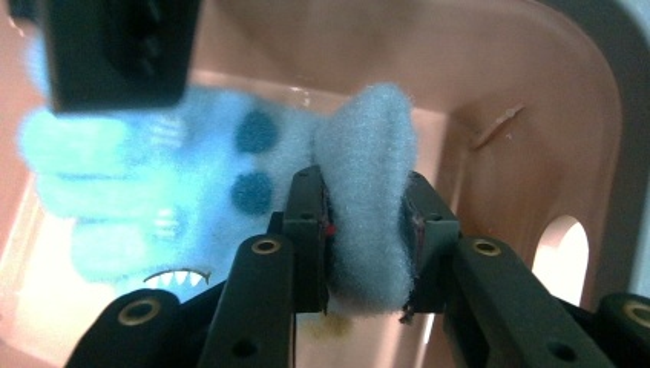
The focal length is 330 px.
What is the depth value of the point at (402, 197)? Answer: Roughly 3.3in.
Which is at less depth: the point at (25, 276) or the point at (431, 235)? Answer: The point at (431, 235).
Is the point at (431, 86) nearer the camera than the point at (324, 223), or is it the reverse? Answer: The point at (324, 223).
